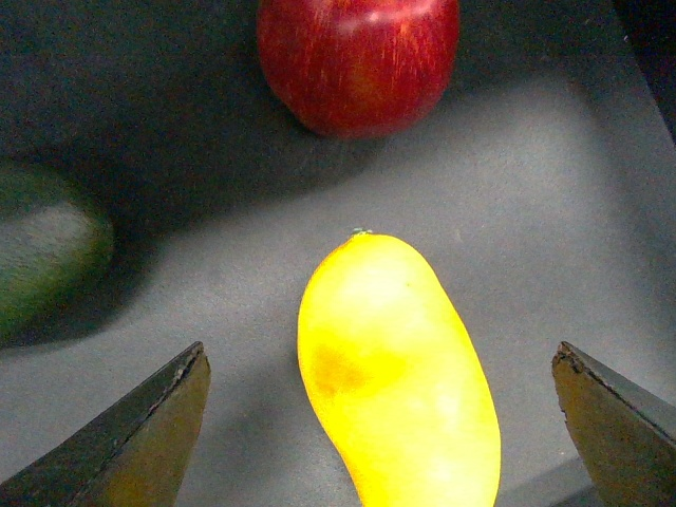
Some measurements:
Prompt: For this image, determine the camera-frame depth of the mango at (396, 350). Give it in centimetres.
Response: 12.5 centimetres from the camera.

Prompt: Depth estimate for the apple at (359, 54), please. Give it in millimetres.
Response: Estimated at 123 millimetres.

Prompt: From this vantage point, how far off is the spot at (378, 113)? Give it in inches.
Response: Roughly 5.6 inches.

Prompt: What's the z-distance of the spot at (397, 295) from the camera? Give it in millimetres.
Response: Close to 129 millimetres.

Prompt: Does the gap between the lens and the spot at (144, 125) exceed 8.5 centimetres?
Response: yes

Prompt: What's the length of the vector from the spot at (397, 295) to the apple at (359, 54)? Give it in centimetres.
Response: Best guess: 7.3 centimetres.

